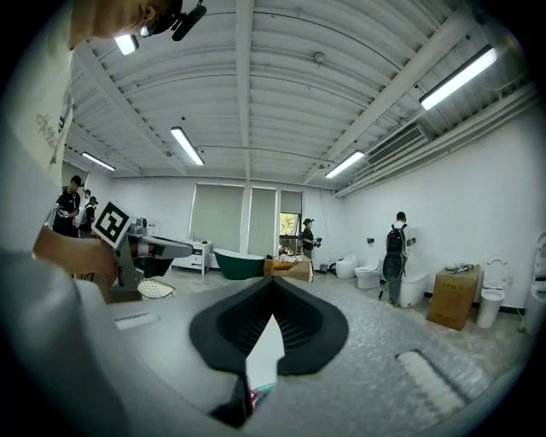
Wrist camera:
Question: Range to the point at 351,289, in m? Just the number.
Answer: 2.30

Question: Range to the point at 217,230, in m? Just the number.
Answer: 3.49

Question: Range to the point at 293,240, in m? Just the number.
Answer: 3.92

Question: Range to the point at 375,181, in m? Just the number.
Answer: 2.66

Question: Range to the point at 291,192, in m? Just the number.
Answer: 3.97

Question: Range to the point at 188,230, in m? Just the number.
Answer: 3.34

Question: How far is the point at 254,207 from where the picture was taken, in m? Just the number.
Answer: 3.72

